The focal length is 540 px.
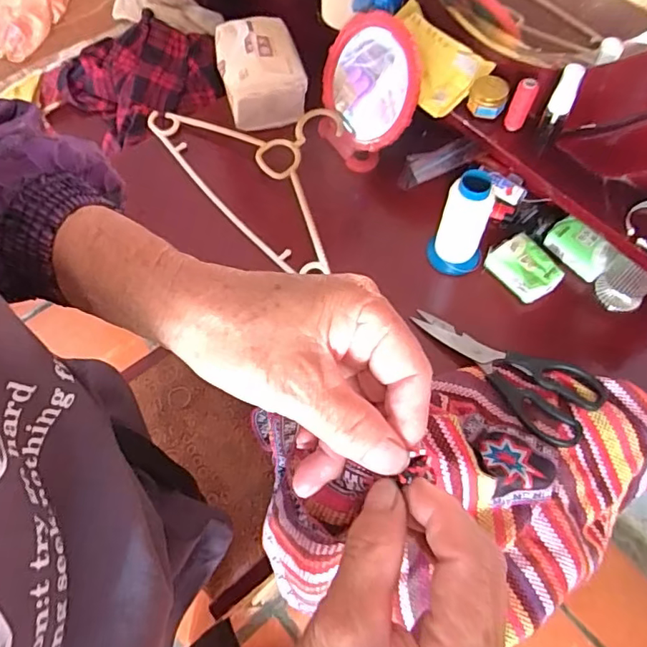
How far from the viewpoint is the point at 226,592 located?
0.710 m

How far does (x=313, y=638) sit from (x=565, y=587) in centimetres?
35.1

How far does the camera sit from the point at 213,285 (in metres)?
0.212

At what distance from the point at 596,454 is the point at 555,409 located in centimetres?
5.6

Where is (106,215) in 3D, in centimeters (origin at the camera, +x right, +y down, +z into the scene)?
(-9.4, -4.7, 23.4)

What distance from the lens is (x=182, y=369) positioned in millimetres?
847

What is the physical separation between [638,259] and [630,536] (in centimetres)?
77.9

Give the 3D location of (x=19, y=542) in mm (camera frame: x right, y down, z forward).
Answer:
(-95, 68, 169)

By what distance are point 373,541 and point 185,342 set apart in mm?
104

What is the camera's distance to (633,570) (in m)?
1.035

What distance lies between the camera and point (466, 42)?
605mm

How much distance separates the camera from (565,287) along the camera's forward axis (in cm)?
61.3

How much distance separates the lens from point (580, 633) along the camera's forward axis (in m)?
0.990

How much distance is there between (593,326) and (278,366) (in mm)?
524

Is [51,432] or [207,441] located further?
[207,441]

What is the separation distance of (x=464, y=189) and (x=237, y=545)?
53.4 cm

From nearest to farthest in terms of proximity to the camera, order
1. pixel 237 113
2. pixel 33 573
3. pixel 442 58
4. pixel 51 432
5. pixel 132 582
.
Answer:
pixel 33 573 < pixel 51 432 < pixel 132 582 < pixel 442 58 < pixel 237 113

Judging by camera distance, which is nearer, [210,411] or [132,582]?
[132,582]

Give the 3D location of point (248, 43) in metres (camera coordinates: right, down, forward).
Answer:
(-0.096, -0.358, 0.691)

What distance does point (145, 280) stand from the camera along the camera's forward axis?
0.707 ft

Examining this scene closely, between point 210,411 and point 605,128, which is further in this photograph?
point 210,411

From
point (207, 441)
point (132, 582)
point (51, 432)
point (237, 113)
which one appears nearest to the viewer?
point (51, 432)

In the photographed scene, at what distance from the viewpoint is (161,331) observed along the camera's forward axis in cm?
21.2
